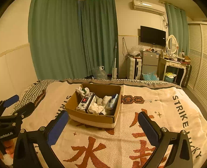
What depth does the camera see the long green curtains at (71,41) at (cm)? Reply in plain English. The camera is 148.1 centimetres from the long green curtains at (71,41).
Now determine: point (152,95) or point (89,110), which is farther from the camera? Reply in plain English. Probably point (152,95).
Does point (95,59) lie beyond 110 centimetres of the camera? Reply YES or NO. YES
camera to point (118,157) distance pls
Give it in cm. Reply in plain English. 20.4 centimetres or so.
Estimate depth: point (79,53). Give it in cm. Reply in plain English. Approximately 190.2 centimetres.
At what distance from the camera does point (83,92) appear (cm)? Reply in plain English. Maybe 39.6 centimetres.
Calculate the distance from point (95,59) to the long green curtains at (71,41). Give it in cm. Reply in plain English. 91.3 centimetres
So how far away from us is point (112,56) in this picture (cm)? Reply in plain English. 212.4 centimetres from the camera.
